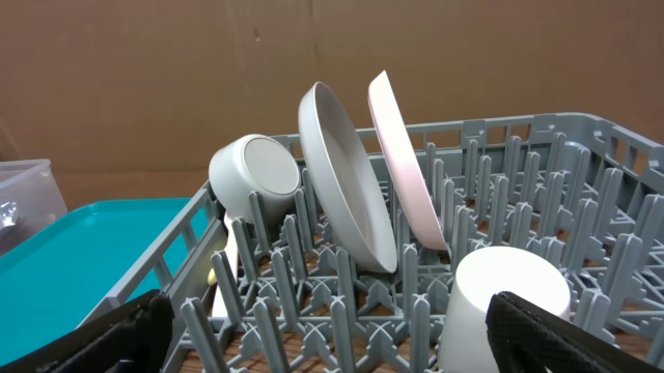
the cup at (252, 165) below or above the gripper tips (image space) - above
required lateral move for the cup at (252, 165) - left
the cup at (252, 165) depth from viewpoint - 386 mm
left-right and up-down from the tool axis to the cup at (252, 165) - 89 mm to the left, 68 mm down
